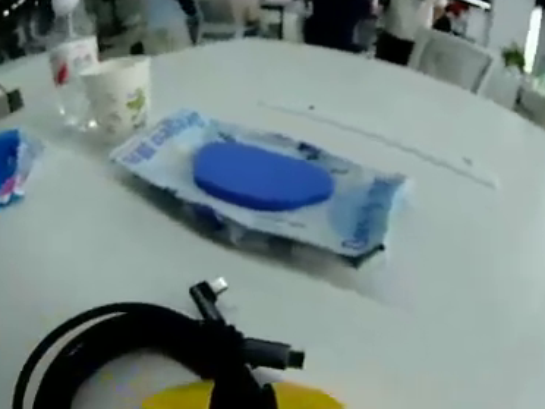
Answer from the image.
- depth of the point at (9, 277)
- 0.14 meters
- In terms of distance to the camera, which is greater: the point at (374, 269) or the point at (264, 0)?
- The point at (264, 0)
- camera to the point at (223, 8) distance pls
- 2.40 meters
- The point at (359, 25) further away than the point at (158, 271)?
- Yes
- Check whether the distance from the camera to the point at (122, 6) exceeds 1 meter.
- Yes
- Could you tell me how far apart the point at (223, 8) and the point at (158, 271) really are?
- 2.92 meters
- how far apart the point at (122, 6) and the point at (359, 25)
- 3.67 meters
